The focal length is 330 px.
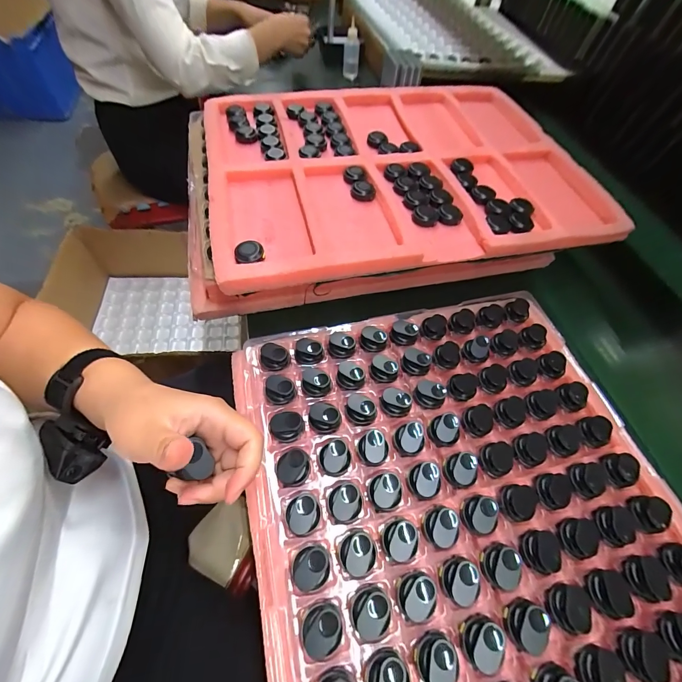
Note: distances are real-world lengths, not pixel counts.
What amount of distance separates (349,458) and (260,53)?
85.1cm

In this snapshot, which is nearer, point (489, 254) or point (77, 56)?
point (489, 254)

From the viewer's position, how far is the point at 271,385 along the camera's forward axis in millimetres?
315

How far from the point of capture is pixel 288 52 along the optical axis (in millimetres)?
705

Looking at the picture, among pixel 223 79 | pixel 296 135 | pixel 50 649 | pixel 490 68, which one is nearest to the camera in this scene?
pixel 50 649

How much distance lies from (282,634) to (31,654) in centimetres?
18.7

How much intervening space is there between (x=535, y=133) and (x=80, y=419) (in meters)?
0.655

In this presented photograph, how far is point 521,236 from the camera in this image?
373 millimetres

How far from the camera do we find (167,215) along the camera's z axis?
906 mm

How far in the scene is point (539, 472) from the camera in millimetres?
306

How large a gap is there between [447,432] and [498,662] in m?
0.156

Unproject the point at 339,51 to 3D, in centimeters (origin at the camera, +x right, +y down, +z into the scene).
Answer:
(-0.4, -66.3, 74.9)

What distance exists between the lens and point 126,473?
34.1 centimetres

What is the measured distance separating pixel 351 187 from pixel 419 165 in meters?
0.102

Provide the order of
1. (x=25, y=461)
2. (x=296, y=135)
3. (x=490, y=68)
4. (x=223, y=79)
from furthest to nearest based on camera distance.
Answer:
(x=490, y=68), (x=223, y=79), (x=296, y=135), (x=25, y=461)

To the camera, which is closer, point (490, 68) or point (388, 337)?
point (388, 337)

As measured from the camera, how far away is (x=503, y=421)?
0.322 meters

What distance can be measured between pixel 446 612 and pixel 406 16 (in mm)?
1074

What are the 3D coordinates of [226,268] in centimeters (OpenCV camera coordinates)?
(-11.1, -7.0, 31.5)

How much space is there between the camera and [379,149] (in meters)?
0.464

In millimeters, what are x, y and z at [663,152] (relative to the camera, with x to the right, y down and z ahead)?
(634, -372, 643)

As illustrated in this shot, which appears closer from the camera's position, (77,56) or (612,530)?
(612,530)

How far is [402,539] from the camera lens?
254 mm
